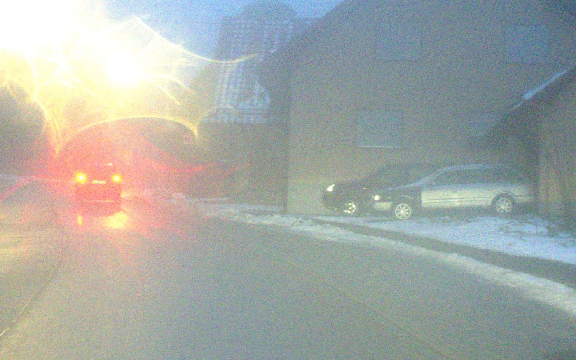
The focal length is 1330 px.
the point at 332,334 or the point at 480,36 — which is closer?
the point at 332,334

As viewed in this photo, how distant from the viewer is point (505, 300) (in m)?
16.3

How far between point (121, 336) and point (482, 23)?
31.0m

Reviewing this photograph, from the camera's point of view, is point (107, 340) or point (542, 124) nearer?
point (107, 340)

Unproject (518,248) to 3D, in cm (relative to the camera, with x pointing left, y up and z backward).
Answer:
(-422, -125, -2441)

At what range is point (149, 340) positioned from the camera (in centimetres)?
1183

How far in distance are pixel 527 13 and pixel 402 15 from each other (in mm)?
3823

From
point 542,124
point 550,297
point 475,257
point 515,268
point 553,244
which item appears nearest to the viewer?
point 550,297

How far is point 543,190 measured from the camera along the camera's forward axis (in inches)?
1403

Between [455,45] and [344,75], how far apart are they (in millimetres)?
3575

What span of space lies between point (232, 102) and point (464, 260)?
2734 centimetres

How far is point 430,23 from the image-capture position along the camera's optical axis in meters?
41.6

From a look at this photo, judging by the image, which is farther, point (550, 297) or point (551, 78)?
point (551, 78)

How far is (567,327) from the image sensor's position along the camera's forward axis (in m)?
13.8

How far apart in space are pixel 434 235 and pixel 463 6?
13.8 meters

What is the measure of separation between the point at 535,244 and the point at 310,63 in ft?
57.6

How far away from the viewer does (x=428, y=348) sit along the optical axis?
11630 millimetres

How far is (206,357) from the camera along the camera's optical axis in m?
11.0

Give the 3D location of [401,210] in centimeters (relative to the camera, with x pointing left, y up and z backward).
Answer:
(-305, -81, -3598)

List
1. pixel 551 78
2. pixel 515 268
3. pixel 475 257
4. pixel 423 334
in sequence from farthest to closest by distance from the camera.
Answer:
1. pixel 551 78
2. pixel 475 257
3. pixel 515 268
4. pixel 423 334

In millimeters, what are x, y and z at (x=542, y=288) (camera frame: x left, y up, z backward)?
(-3389, -1437, -17798)

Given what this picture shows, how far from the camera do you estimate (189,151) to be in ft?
177

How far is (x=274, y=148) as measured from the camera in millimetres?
50444
